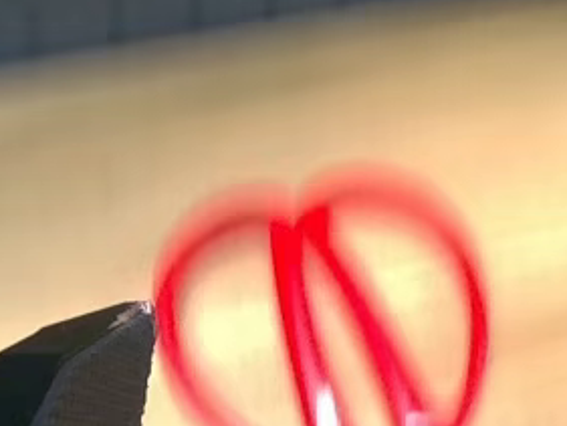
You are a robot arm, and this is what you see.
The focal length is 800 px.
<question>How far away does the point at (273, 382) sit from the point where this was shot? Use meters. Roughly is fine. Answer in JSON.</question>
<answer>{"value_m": 0.21}</answer>
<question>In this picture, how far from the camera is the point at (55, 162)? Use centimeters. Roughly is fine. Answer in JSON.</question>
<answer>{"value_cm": 24}</answer>
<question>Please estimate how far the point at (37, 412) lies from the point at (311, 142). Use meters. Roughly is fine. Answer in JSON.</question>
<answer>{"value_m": 0.18}</answer>
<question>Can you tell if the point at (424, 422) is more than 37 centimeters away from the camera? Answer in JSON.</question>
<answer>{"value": false}</answer>
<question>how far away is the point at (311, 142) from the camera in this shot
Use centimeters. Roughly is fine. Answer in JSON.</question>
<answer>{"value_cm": 24}</answer>
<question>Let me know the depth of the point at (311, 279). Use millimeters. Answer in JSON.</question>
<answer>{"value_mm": 222}</answer>
